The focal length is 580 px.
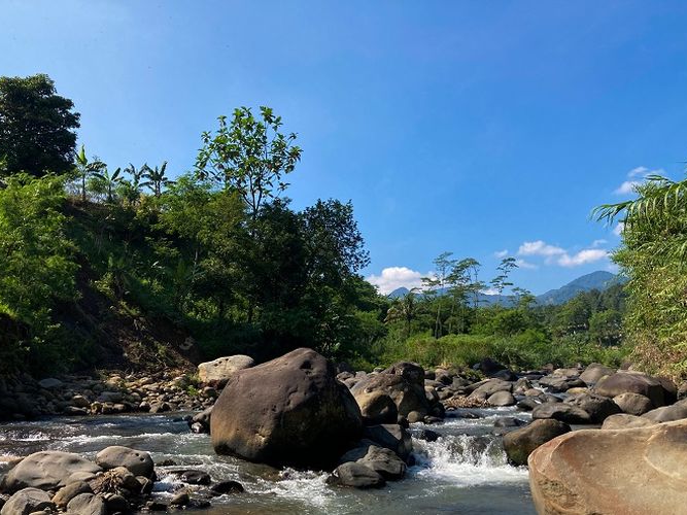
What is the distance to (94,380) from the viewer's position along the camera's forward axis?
20522 mm

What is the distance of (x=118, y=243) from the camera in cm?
3732

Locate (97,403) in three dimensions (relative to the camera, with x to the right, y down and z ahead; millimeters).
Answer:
(-7573, 4483, 17558)

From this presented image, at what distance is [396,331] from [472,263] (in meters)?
11.6

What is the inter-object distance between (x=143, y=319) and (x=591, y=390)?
19973mm

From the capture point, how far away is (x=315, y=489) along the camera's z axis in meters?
9.46

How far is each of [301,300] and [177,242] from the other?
1608 cm

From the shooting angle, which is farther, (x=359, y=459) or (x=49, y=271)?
(x=49, y=271)

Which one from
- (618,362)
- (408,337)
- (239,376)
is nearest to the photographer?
(239,376)

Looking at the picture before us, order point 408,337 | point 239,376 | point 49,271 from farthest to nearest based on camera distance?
point 408,337
point 49,271
point 239,376

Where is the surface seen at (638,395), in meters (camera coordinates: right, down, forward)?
(8.60, 4.02, 17.09)

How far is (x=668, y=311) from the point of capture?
17732 mm

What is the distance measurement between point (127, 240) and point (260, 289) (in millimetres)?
14969

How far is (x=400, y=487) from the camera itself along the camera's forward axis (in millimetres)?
9802

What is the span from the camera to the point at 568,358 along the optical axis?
3811 cm

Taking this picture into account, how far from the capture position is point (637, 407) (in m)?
16.7

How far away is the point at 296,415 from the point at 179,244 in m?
32.1

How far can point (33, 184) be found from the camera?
22.3 m

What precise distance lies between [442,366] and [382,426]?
21.4 m

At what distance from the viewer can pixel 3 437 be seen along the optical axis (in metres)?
12.8

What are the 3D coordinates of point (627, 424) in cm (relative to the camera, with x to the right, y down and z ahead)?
(604, 356, 1244)

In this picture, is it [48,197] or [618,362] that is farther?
[618,362]

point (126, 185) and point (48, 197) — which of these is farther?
point (126, 185)
